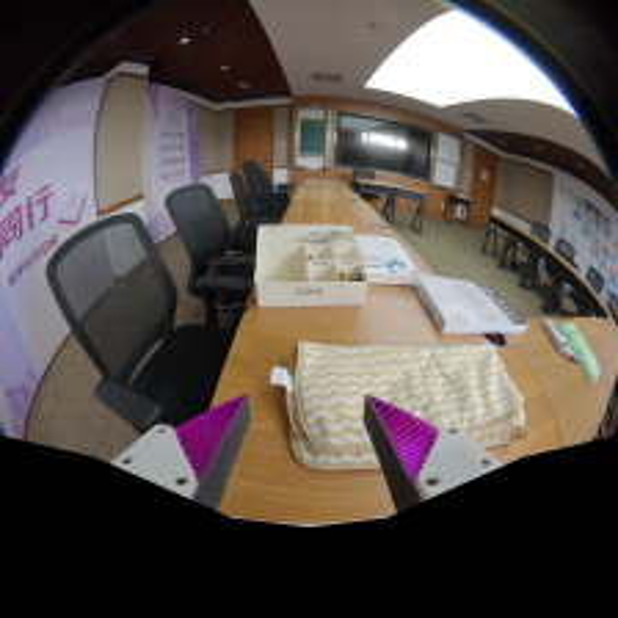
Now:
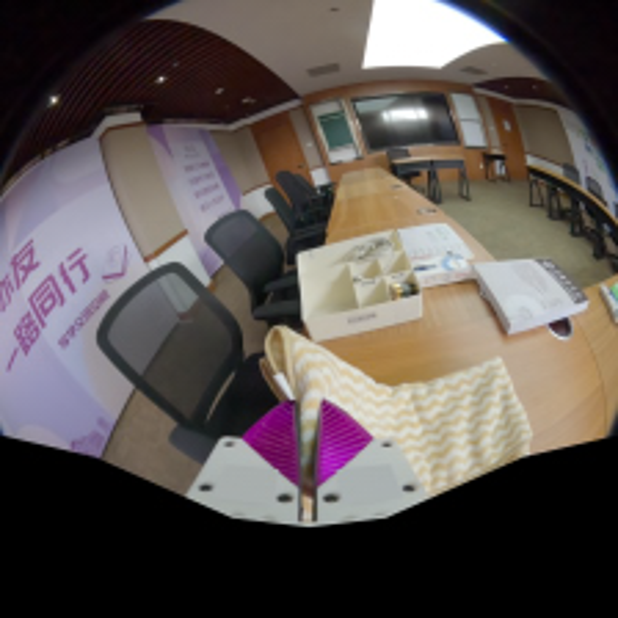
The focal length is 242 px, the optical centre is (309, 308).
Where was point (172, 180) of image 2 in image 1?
[146, 142]
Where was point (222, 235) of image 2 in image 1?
[181, 203]
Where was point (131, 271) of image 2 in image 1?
[83, 221]
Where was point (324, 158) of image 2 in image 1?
[290, 160]
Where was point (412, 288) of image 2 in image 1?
[359, 276]
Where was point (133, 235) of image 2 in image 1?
[96, 186]
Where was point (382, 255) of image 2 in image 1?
[336, 243]
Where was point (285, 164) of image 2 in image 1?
[253, 155]
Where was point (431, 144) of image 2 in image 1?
[399, 174]
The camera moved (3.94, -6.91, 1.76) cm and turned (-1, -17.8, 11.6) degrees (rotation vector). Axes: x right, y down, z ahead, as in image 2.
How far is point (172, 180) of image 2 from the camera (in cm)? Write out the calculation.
Match in image 1: (146, 142)
Lens distortion: too large to triangulate
Depth ≈ 245.5 cm
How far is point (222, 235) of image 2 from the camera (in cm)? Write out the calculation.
Match in image 1: (181, 203)
Lens distortion: too large to triangulate
Depth ≈ 111.3 cm
